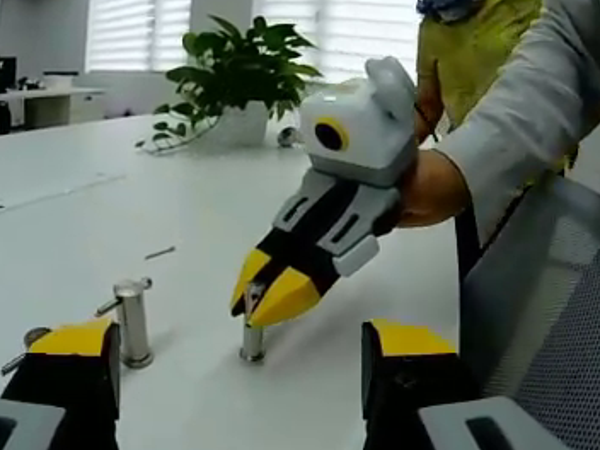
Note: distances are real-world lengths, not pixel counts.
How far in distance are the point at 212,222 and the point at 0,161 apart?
54.3cm

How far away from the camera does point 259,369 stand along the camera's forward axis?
9.71 inches

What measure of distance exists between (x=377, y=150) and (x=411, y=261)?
0.243 metres

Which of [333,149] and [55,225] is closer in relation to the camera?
[333,149]

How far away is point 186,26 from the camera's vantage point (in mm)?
2752

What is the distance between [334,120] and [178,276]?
21.9cm

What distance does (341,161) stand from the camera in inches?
9.76

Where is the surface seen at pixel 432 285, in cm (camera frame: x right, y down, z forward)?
(14.9, 7.0, 38.3)

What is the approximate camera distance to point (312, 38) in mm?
2341

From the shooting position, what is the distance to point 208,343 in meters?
0.262

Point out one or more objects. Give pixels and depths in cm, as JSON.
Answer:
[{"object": "held pin", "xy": [253, 341], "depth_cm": 24.3}]

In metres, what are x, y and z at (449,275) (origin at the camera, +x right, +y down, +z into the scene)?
(0.181, 0.065, 0.408)

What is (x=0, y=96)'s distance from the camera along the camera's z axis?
6.652 feet

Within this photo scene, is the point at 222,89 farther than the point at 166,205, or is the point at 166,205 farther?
the point at 222,89

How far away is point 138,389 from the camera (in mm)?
204

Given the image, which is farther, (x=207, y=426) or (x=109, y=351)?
(x=207, y=426)

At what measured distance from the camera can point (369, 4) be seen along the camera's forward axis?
6.914 ft

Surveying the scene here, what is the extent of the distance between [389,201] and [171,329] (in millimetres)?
191
